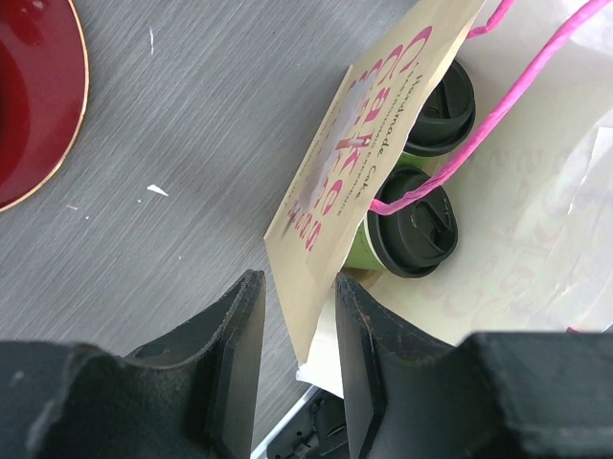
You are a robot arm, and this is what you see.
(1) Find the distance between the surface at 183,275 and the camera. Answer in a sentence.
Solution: From the look of it, the surface at 183,275 is 41.2 cm from the camera.
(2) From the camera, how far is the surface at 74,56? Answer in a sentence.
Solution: The distance between the lens and the surface at 74,56 is 35.5 cm.
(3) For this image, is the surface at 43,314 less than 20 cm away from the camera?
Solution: No
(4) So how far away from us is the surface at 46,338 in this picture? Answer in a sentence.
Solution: The distance between the lens and the surface at 46,338 is 40.3 cm.
